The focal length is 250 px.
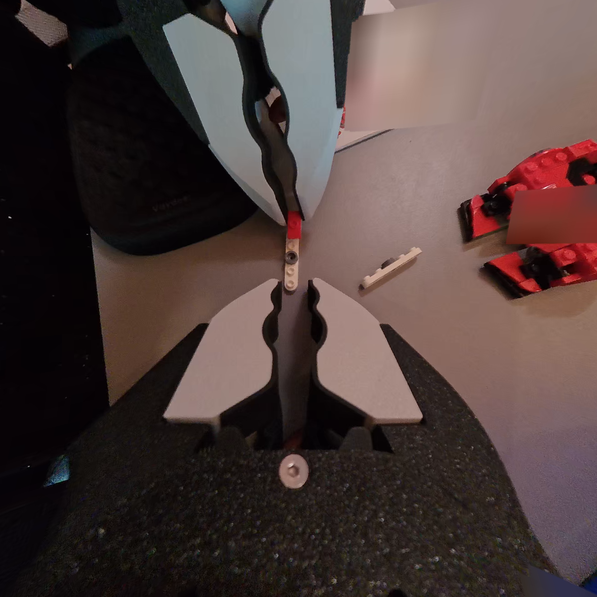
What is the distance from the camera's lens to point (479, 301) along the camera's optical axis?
14.1 cm

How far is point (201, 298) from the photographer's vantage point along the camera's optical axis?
0.15 m

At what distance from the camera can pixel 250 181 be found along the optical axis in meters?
0.13

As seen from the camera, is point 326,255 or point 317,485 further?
point 326,255

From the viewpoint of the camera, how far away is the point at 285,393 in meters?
0.14

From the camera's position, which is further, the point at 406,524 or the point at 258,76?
the point at 258,76

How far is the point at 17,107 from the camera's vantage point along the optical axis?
0.15 m

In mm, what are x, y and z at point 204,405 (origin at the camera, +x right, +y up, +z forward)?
(-25, -28, 66)

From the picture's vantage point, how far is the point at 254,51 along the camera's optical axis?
0.12 metres

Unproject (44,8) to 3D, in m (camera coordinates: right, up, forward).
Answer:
(-0.179, 0.204, 0.176)

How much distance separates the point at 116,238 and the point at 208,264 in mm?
57

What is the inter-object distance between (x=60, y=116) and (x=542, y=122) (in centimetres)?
33.1

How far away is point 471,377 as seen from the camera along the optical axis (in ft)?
0.43

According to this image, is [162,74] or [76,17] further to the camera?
[76,17]

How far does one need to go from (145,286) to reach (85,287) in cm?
4.8

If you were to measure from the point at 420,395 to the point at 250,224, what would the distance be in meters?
0.14

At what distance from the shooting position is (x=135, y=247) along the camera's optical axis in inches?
6.16
